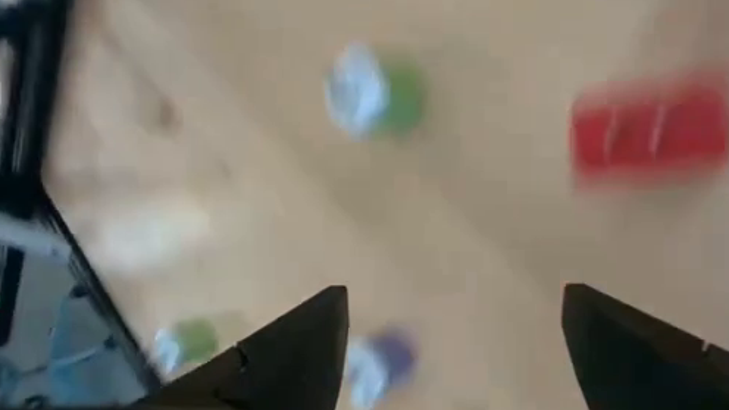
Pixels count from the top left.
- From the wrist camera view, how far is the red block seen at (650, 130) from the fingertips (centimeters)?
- About 8.7 cm from the red block seen at (650, 130).
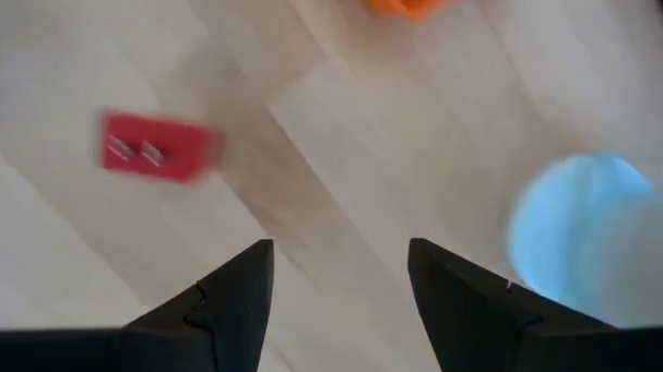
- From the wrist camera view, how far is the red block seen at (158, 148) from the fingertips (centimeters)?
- About 10.2 cm from the red block seen at (158, 148).
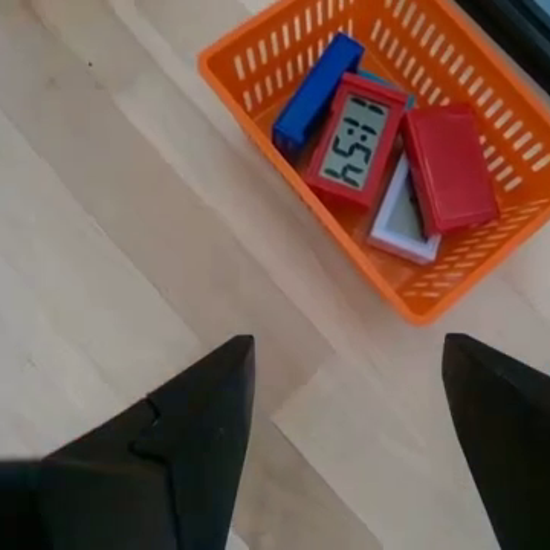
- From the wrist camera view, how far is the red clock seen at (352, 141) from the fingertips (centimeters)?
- About 15.6 cm from the red clock seen at (352, 141).
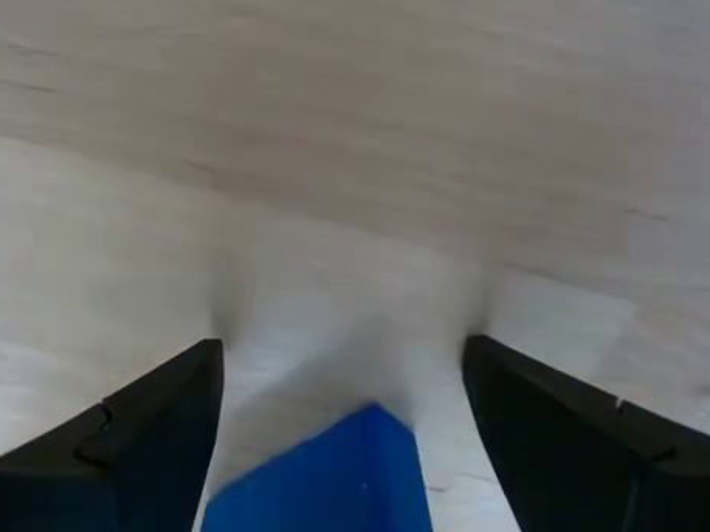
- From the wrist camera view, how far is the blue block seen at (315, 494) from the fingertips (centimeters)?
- About 2.9 cm from the blue block seen at (315, 494).
